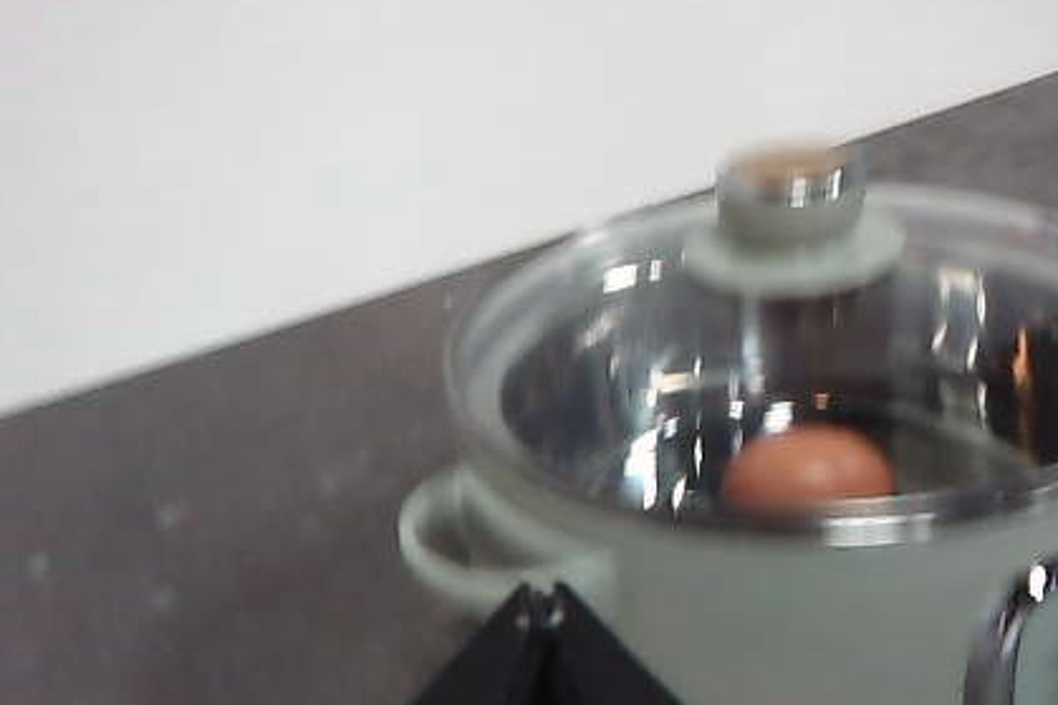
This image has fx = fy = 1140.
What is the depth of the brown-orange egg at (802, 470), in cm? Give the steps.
Real span ≈ 5.8 cm
Edge pixels: (723, 490), (882, 451)
Span in the image = sqrt((882 - 723)^2 + (490 - 451)^2) = 164 px
Distance = focal length * real span / span in the image = 1140 * 5.8 / 164 = 40.3 cm
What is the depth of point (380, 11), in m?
0.742
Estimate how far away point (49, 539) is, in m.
0.592
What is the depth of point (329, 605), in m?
0.514
